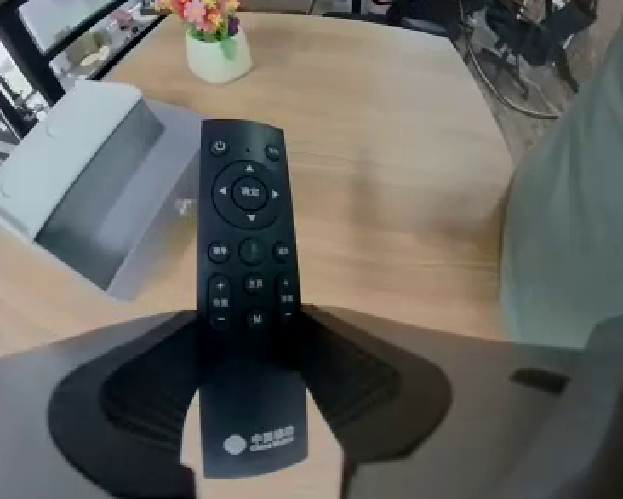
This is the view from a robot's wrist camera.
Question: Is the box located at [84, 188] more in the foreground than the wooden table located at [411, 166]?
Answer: yep

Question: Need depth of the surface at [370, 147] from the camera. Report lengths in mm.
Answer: 353 millimetres

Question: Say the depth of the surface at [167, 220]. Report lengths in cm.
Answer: 24.2 centimetres

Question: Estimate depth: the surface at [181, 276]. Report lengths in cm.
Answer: 25.6 centimetres

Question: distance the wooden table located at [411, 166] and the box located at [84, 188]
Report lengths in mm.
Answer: 441 millimetres

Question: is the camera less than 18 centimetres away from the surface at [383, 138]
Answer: nope

